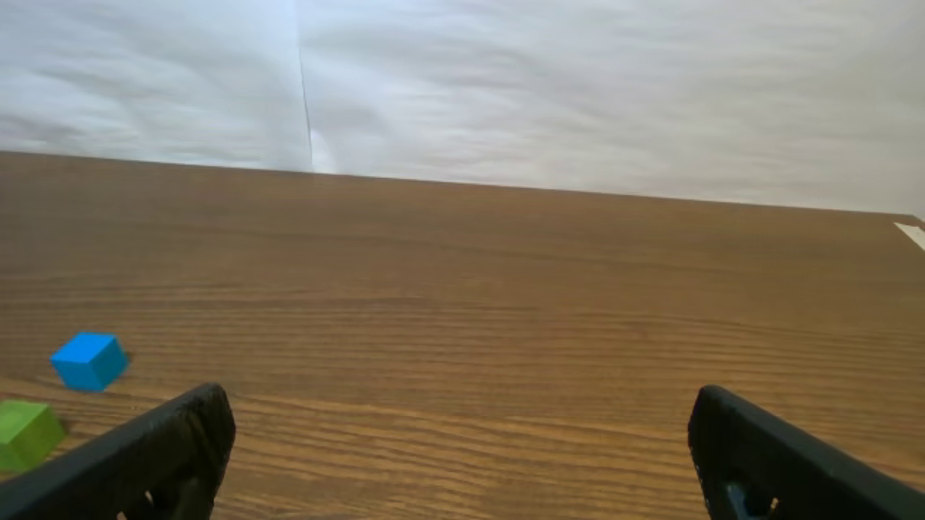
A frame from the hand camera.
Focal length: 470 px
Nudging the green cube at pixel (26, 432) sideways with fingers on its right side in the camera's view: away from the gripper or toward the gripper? Away from the gripper.
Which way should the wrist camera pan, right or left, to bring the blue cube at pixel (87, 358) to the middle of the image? Left.
